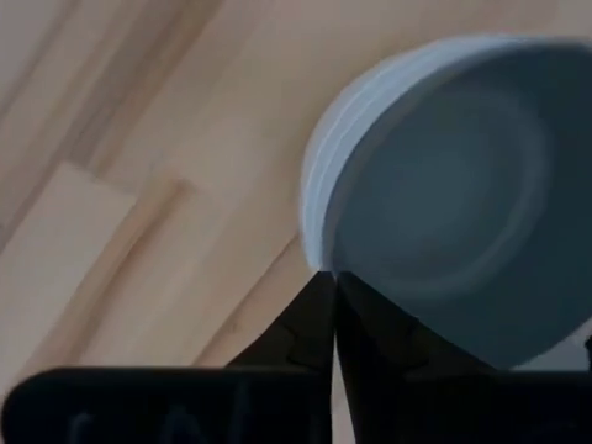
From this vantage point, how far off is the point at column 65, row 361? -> Maybe 0.262 metres.
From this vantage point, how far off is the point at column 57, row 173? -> Maybe 0.212 metres.
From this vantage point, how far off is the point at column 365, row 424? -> Maybe 0.077 metres.
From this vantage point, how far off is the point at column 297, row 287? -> Maybe 0.282 metres.
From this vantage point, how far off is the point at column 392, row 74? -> Maybe 0.169 metres.
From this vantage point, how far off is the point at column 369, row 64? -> Maybe 0.227 metres.
